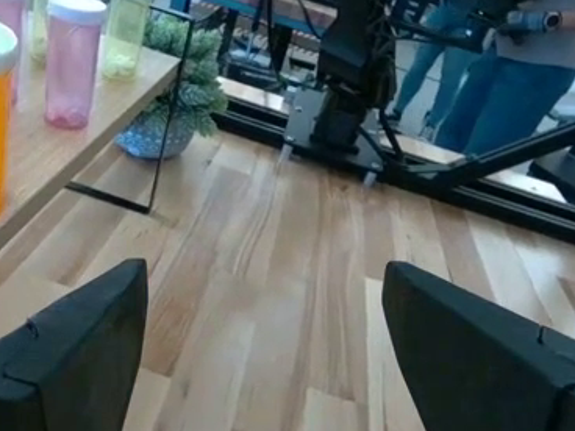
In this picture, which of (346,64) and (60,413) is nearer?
(60,413)

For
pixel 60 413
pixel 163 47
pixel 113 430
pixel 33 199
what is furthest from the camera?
pixel 163 47

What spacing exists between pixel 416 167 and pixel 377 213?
10.6 cm

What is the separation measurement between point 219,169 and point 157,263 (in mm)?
181

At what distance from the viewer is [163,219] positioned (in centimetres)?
45.7

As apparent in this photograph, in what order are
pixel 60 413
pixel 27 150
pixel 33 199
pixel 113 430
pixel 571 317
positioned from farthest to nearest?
pixel 571 317
pixel 27 150
pixel 33 199
pixel 113 430
pixel 60 413

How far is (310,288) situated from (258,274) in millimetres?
46

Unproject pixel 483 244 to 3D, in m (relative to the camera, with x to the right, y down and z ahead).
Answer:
(0.221, 0.032, 0.607)

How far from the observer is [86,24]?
0.223m

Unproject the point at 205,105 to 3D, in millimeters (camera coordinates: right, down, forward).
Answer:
(-81, -108, 489)

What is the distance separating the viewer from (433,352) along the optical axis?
90 millimetres

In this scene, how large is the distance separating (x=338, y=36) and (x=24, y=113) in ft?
1.352

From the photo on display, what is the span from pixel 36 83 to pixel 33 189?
111mm

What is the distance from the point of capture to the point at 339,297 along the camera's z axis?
0.448 meters

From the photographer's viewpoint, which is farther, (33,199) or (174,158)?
(174,158)

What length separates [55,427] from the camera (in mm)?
60

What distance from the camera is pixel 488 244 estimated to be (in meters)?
0.609

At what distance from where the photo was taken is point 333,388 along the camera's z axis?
14.38 inches

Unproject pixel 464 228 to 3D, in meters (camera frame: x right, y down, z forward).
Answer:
(0.207, 0.015, 0.625)

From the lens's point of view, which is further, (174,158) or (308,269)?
(174,158)

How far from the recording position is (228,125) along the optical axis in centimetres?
64.9

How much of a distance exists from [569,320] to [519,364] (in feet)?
1.728

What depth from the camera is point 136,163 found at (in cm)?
52.0
